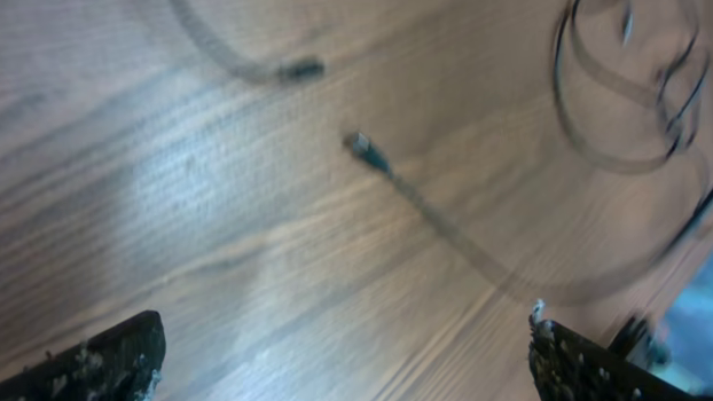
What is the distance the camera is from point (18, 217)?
19.4 centimetres

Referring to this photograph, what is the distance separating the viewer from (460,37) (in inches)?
14.02

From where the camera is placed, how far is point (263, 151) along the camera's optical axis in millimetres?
261

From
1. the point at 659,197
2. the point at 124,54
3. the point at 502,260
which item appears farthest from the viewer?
the point at 659,197

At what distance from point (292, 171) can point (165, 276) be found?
10.9cm

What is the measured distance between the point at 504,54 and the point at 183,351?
396 mm

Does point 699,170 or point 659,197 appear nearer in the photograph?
point 659,197

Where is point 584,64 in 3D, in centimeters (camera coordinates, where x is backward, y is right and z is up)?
(-46.8, 28.7, 17.1)

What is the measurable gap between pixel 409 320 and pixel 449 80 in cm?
22.4

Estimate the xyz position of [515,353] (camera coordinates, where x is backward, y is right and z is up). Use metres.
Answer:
(-0.414, 0.177, -0.171)

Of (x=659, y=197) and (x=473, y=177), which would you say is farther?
(x=659, y=197)

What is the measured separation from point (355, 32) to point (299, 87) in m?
0.07

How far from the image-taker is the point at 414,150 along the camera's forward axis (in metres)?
0.33

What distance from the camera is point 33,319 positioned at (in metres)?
0.20

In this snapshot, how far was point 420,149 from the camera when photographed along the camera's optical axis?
33.4cm

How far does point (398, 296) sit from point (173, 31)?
0.26 metres

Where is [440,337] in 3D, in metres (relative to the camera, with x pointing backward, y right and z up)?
(-0.354, 0.080, -0.131)

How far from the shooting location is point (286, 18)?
0.875ft

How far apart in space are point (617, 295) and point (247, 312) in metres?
0.53

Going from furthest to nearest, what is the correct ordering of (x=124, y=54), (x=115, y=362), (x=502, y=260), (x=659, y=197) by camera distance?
(x=659, y=197) → (x=502, y=260) → (x=124, y=54) → (x=115, y=362)

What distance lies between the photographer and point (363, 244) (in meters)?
0.31

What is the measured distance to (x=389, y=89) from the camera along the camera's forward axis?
1.033ft

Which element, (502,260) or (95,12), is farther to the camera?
(502,260)
